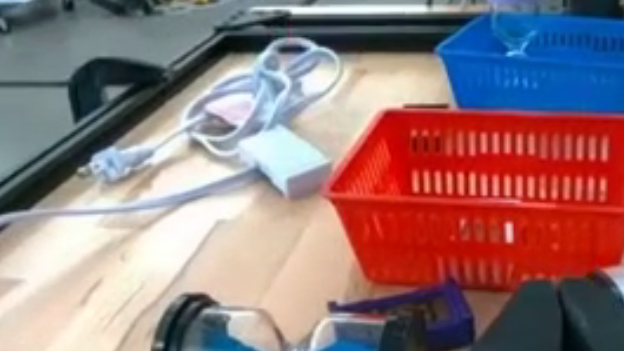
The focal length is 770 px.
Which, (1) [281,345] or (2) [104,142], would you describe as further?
(2) [104,142]

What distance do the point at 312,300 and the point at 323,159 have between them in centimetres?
13.2

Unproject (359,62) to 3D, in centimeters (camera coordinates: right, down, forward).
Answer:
(4.7, -10.6, 72.5)

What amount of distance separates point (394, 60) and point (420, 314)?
0.443 meters

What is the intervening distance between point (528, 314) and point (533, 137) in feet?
1.179

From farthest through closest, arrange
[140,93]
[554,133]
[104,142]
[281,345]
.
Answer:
1. [140,93]
2. [104,142]
3. [554,133]
4. [281,345]

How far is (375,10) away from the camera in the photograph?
83.0 cm

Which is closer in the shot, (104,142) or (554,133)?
(554,133)

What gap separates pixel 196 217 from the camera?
19.34 inches

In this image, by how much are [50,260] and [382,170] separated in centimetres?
19.1

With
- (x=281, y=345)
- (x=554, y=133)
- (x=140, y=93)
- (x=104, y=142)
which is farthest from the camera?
(x=140, y=93)

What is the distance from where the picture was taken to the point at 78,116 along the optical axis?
2.254 feet

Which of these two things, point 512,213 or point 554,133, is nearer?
point 512,213

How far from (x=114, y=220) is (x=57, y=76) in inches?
131.30

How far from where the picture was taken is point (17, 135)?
3.087 m

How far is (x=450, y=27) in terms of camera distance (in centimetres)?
74.5

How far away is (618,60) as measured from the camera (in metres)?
0.562

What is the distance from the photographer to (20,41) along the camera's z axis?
4230mm

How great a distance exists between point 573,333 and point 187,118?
54.4cm

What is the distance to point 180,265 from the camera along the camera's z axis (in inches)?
17.38

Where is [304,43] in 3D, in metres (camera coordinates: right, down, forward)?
(-0.003, -0.109, 0.649)

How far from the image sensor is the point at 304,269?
1.376 ft

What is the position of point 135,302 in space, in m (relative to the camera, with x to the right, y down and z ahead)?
(-0.085, 0.064, 0.414)
